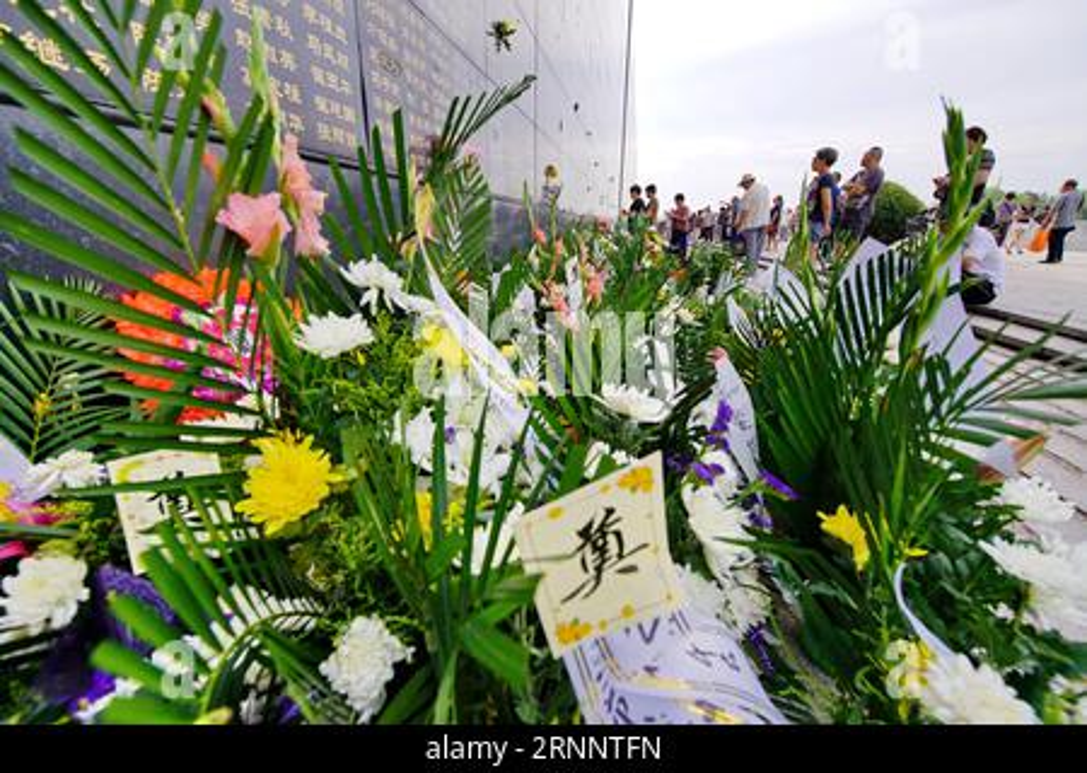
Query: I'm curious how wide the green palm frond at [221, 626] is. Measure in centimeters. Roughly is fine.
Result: ~22 centimeters
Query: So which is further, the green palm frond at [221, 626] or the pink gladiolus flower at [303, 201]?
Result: the pink gladiolus flower
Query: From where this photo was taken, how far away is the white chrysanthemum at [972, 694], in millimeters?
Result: ~559 millimeters
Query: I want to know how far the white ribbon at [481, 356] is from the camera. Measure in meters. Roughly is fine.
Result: ~0.89 meters
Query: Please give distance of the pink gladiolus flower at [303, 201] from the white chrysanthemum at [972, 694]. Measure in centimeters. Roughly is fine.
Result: ~92 centimeters
